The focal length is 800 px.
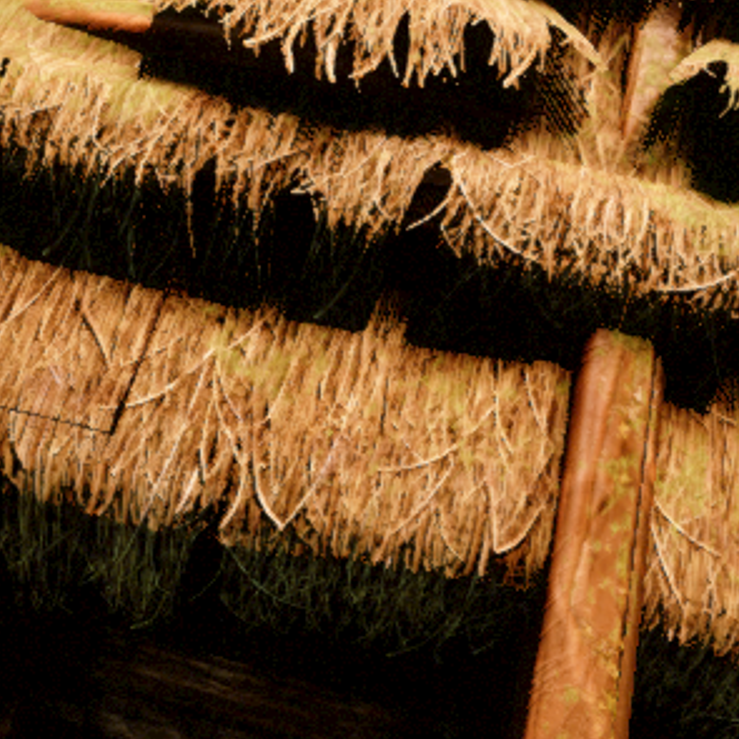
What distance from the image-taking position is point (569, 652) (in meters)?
1.68

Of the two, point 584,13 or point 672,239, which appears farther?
point 584,13

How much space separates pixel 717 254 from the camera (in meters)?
1.90

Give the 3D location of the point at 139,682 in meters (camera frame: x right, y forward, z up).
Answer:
(-0.80, 2.83, -1.08)

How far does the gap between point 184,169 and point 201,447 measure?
683 mm

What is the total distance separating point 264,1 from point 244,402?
39.9 inches

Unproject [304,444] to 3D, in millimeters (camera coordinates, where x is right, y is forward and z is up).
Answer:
(-156, 1916, -175)

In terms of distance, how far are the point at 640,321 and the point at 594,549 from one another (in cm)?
57

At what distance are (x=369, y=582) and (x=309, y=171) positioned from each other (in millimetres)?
1001

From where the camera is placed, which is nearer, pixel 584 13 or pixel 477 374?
pixel 477 374

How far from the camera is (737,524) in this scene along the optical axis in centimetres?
188

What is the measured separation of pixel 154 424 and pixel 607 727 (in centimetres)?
120

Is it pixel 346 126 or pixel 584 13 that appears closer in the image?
pixel 346 126

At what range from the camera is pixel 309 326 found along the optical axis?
2038 millimetres

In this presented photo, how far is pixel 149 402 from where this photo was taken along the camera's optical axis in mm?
1957

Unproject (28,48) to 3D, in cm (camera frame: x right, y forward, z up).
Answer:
(-92, 214, 87)

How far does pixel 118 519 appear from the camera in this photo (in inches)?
76.6

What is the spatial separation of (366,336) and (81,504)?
2.64 ft

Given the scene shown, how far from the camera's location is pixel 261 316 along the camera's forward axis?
2.05 m

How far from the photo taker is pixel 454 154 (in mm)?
1979

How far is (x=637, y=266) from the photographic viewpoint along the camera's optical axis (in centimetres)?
190
